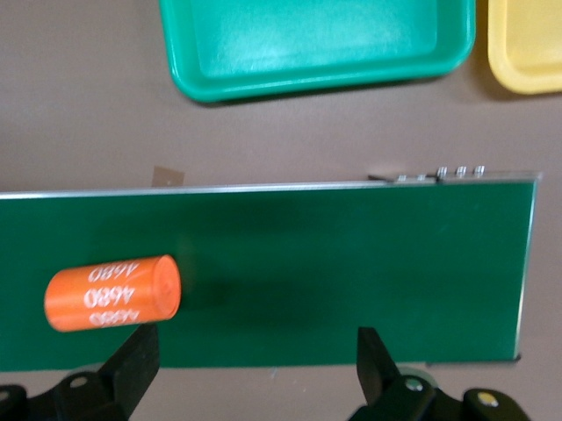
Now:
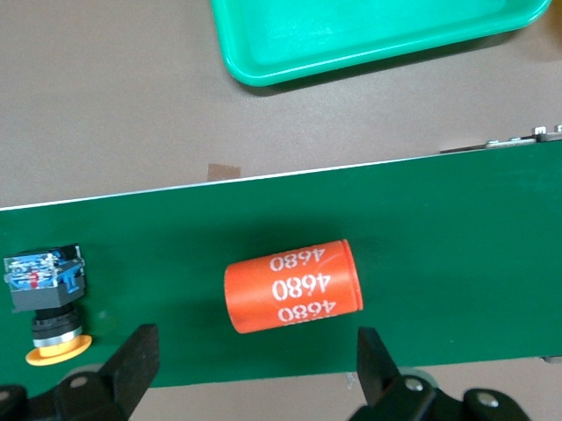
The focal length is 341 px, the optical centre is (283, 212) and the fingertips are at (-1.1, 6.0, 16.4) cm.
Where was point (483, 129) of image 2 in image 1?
[407, 158]
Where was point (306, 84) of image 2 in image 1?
[250, 101]
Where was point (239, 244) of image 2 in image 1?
[172, 247]
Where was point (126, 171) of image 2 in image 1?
[73, 166]
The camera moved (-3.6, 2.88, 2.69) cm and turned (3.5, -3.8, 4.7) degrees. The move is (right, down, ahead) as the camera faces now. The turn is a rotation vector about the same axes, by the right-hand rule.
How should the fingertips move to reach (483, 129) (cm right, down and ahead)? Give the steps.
Same point in image 1: (407, 158)
Lens distortion: small
Without the rotation = (407, 158) rotated by (-3.5, 3.8, -4.7) degrees = (428, 167)
Parallax in x = 428 − 483 = -55 px
Pixels from centre = 428 − 283 = 145 px
Depth = (focal length × move right − pixels from centre × move ahead) / parallax = (341 × (-3.6) − 145 × 2.69) / (-55) = (-1227.6 − 390.05) / (-55) = -1617.65 / (-55) = 29.4 cm
Right of the camera ≈ 17.4 cm
Down from the camera ≈ -7.2 cm
From the fingertips = (right, down, depth) − fingertips = (17.4, -7.2, 29.4) − (-1.1, 6.0, 16.4) = (18.5, -13.2, 13.0) cm
Would closing now pinch that exact spot? no
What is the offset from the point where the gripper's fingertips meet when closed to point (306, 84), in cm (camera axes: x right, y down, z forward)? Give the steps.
Same point in image 1: (250, 101)
Lens distortion: small
Without the rotation = (250, 101) rotated by (-3.5, 3.8, -4.7) degrees = (265, 126)
Parallax in y = 126 − 84 = 42 px
Pixels from centre = 126 − 212 = -86 px
Depth = (focal length × move down − pixels from centre × move ahead) / parallax = (341 × 2.88 − (-86) × 2.69) / 42 = (982.08 − (-231.34)) / 42 = 1213.42 / 42 = 28.9 cm
Right of the camera = (x − centre x) × depth / focal length = (306 − 283) × 28.9 / 341 = 1.9 cm
Down from the camera = (y − centre y) × depth / focal length = (84 − 212) × 28.9 / 341 = -10.8 cm
From the fingertips = (right, down, depth) − fingertips = (1.9, -10.8, 28.9) − (-1.1, 6.0, 16.4) = (3.0, -16.8, 12.5) cm
Would closing now pinch that exact spot? no
